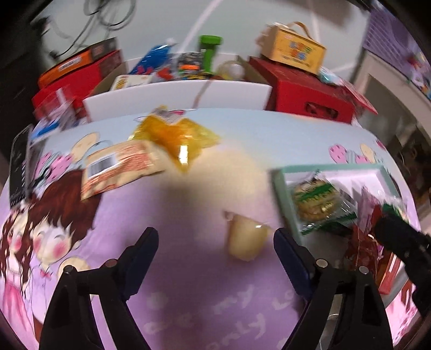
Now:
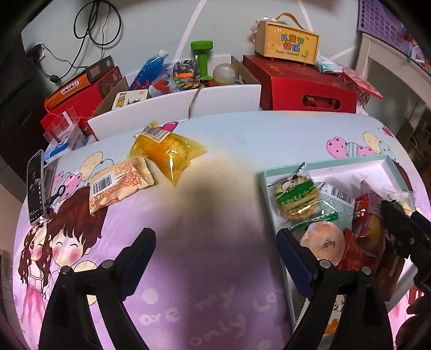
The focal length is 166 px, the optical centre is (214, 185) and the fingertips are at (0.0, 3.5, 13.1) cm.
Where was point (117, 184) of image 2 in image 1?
[119, 167]
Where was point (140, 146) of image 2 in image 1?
[148, 128]
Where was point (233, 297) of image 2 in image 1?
[252, 297]
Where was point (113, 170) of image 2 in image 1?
[115, 151]
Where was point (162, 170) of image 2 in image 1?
[171, 156]
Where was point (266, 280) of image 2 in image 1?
[284, 278]
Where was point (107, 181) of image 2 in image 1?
[107, 162]
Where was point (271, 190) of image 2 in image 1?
[291, 189]
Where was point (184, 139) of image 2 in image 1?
[198, 125]
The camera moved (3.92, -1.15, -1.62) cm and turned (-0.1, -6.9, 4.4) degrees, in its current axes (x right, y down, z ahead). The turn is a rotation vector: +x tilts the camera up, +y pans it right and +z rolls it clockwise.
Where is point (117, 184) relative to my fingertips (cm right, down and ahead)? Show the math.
Same point in image 1: (119, 167)
Lens distortion: too large to triangulate
Depth ≈ 18.4 cm
Right of the camera ≈ -12.3 cm
Down from the camera ≈ -0.1 cm
From the fingertips = (right, down, depth) − fingertips = (-12.3, -0.1, 18.4) − (0.0, 3.5, 13.1) = (-12.3, -3.6, 5.3) cm
Would the fingertips close on that exact spot? no
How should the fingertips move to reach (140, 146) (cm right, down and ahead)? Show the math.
Same point in image 1: (148, 128)
Lens distortion: significant, but it mostly cancels in the depth
With the camera's turn undone = (148, 128) rotated by (0.1, 6.9, -4.4) degrees = (166, 134)
Shift in x = 166 − 140 = 26 px
Pixels from centre = 166 − 214 = -48 px
Depth = (focal length × move right − pixels from centre × move ahead) ÷ shift = (166 × 3.92 − (-48) × (-1.62)) ÷ 26 = (650.72 − 77.76) ÷ 26 = 572.96 ÷ 26 = 22.0 cm
Right of the camera ≈ -10.8 cm
Down from the camera ≈ -5.7 cm
From the fingertips = (right, down, depth) − fingertips = (-10.8, -5.7, 22.0) − (0.0, 3.5, 13.1) = (-10.8, -9.2, 8.9) cm
Would the fingertips close on that exact spot? no
